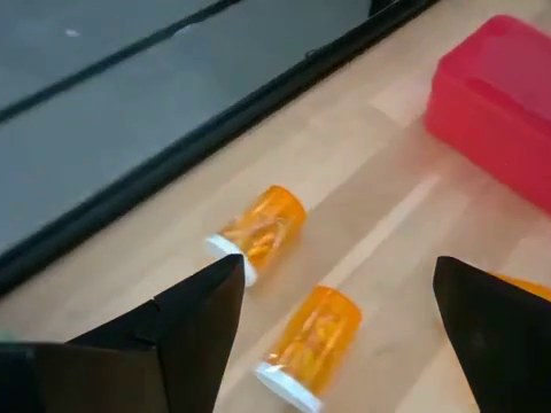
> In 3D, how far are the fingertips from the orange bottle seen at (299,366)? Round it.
Roughly 13 centimeters
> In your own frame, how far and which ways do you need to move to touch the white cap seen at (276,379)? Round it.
Left: 3 centimeters, down: 11 centimeters and forward: 7 centimeters
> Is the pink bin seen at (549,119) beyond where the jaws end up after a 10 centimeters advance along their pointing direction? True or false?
True
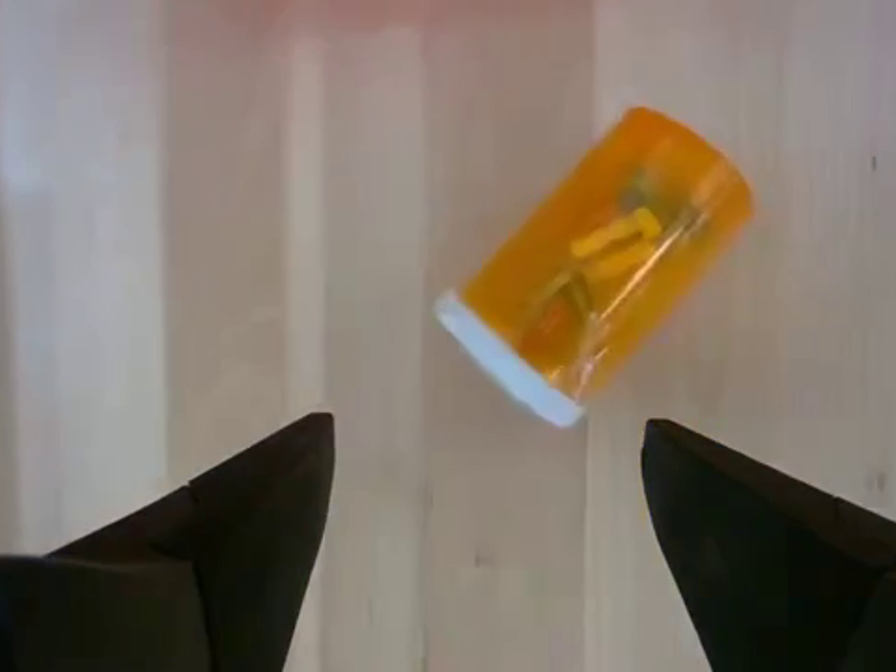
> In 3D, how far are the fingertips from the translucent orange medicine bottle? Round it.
Roughly 4 centimeters
